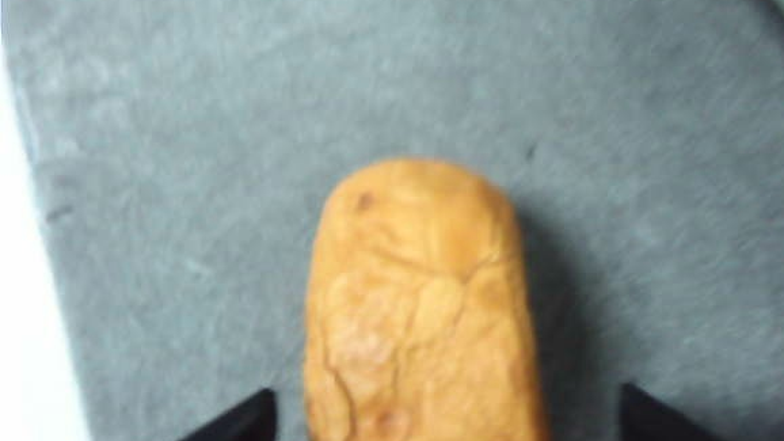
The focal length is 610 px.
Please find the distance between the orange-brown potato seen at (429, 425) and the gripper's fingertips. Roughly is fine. ~2 cm.
